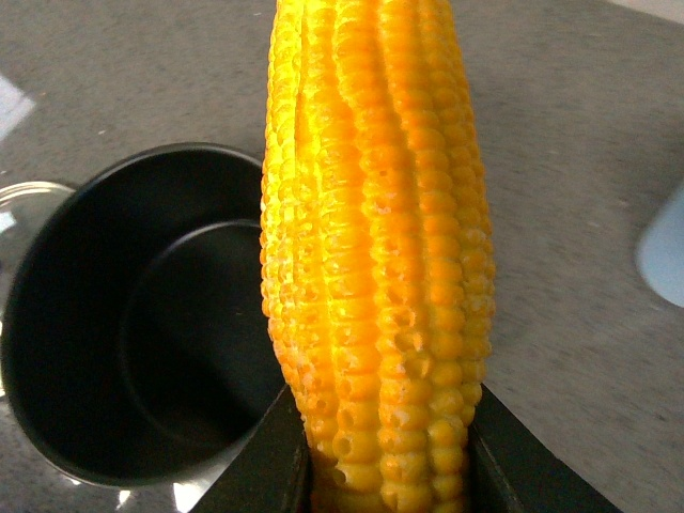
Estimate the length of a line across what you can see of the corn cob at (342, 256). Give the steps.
True size ≈ 4.5 cm
Opposite edges: (261, 256), (493, 256)
Size in pixels = 493 - 261 = 232 px
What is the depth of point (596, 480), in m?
0.216
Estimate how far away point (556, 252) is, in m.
0.257
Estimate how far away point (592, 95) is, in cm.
28.7
